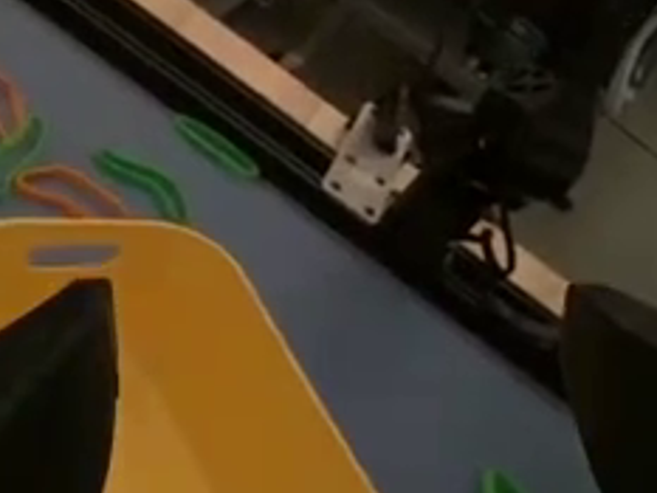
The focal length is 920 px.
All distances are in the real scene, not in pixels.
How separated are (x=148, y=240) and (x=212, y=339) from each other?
58 millimetres

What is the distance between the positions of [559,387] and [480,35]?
281.2cm

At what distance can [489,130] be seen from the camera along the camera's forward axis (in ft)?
2.081

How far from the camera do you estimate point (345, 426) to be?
536mm

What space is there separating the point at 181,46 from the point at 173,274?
1.050ft

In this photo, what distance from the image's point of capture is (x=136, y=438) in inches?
17.11

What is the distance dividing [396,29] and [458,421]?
8.085ft

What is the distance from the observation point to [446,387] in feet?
2.044

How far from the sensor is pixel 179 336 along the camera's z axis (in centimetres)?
45.5

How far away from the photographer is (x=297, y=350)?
1.832 feet

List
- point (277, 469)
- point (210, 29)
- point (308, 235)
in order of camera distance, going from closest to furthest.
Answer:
point (277, 469), point (308, 235), point (210, 29)

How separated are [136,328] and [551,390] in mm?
363

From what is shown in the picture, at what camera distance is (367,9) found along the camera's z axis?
113.36 inches

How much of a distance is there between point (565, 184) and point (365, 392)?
19.8cm

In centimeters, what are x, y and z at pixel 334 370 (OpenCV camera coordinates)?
(0.2, 7.5, 56.7)

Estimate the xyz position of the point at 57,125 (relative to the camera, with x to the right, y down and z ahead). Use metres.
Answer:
(-0.174, -0.078, 0.570)

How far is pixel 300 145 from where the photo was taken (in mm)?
711

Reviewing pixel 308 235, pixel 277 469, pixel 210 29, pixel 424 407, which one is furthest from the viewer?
pixel 210 29

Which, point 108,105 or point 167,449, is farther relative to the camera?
point 108,105

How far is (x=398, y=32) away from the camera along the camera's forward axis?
2927 millimetres

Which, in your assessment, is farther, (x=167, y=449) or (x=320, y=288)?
(x=320, y=288)

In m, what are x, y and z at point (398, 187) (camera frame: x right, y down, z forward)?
(0.056, -0.049, 0.742)
